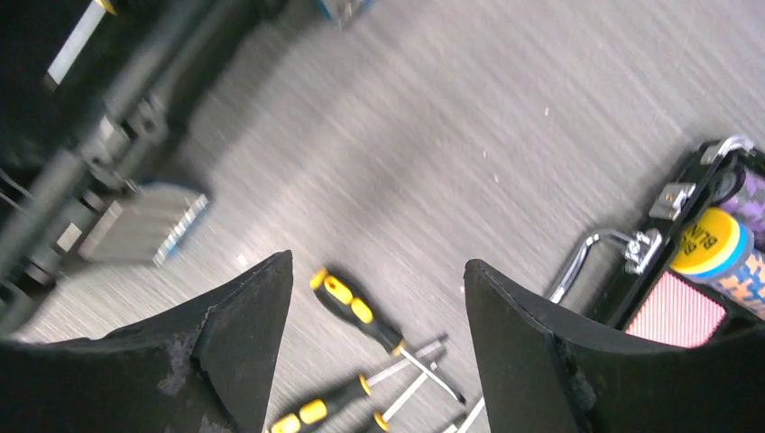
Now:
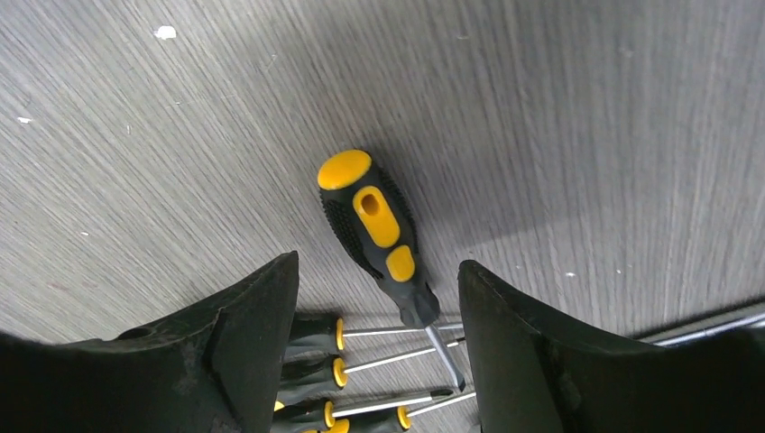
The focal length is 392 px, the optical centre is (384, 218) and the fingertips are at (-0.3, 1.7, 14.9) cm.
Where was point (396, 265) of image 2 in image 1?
[360, 312]
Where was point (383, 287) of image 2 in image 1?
[362, 329]
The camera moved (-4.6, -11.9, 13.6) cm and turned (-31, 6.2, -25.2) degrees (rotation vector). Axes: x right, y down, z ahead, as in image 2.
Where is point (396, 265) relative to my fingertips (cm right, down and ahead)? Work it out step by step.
Match in image 1: (360, 312)
Lens distortion: small
Corrected for the turn = (360, 312) rotated by (31, -6.2, 25.2) degrees = (325, 70)
Parallax in y = 70 - 265 = -195 px
Pixels from centre = 70 - 218 = -148 px
Depth = (focal length * move down - pixels from centre * move ahead) / parallax = (392 * (-11.9) - (-148) * 13.6) / (-195) = (-4664.8 - (-2012.8)) / (-195) = -2652 / (-195) = 13.6 cm
Right of the camera = (x - centre x) * depth / focal length = (396 - 384) * 13.6 / 392 = 0.4 cm
Down from the camera = (y - centre y) * depth / focal length = (265 - 218) * 13.6 / 392 = 1.6 cm
From the fingertips = (right, down, depth) - fingertips = (0.4, 1.6, 13.6) - (-0.3, 1.7, 14.9) = (0.7, -0.1, -1.3) cm
Would the fingertips close on that exact spot? maybe
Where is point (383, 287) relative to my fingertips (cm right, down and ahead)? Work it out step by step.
Match in image 1: (362, 329)
Lens distortion: small
Corrected for the turn = (362, 329) rotated by (31, -6.2, 25.2) degrees = (320, 88)
Parallax in y = 88 - 287 = -199 px
Pixels from centre = 88 - 218 = -130 px
Depth = (focal length * move down - pixels from centre * move ahead) / parallax = (392 * (-11.9) - (-130) * 13.6) / (-199) = (-4664.8 - (-1768)) / (-199) = -2896.8 / (-199) = 14.6 cm
Right of the camera = (x - centre x) * depth / focal length = (383 - 384) * 14.6 / 392 = 0.0 cm
Down from the camera = (y - centre y) * depth / focal length = (287 - 218) * 14.6 / 392 = 2.6 cm
From the fingertips = (right, down, depth) - fingertips = (0.0, 2.6, 14.6) - (-0.3, 1.7, 14.9) = (0.3, 0.9, -0.3) cm
Would the fingertips close on that exact spot? yes
